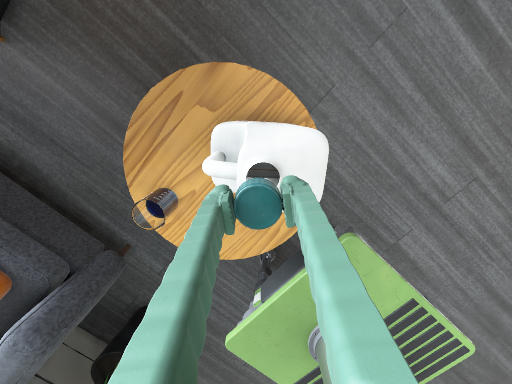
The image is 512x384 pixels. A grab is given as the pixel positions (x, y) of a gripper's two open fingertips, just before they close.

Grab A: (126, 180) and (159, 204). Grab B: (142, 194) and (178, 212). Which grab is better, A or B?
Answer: B

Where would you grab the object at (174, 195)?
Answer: [[153, 188], [175, 216]]

